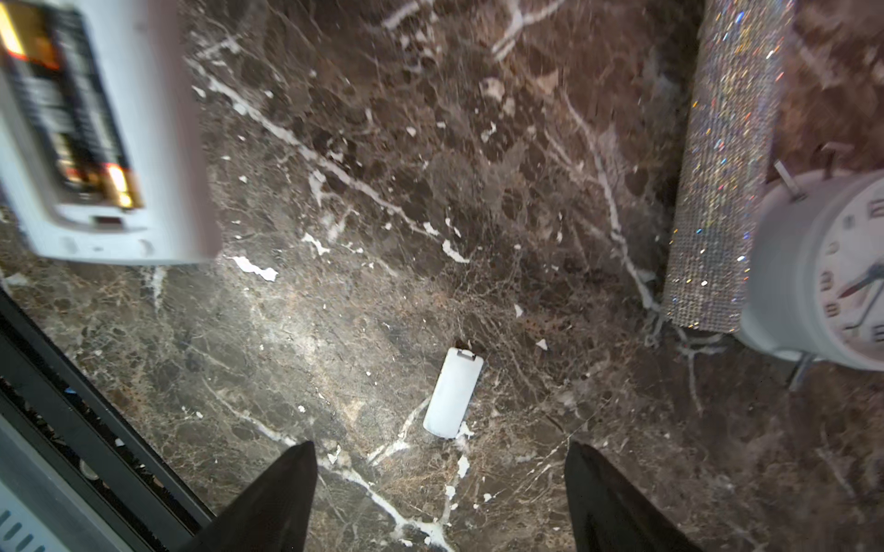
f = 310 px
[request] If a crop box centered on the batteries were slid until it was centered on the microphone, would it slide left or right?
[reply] right
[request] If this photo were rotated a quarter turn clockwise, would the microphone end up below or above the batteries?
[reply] below
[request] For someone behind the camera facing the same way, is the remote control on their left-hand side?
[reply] yes
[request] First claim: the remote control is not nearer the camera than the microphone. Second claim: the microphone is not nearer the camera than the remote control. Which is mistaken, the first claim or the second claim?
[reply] the first claim
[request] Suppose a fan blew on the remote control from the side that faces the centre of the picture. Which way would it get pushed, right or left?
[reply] left
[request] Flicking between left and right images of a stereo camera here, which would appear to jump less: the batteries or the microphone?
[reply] the microphone
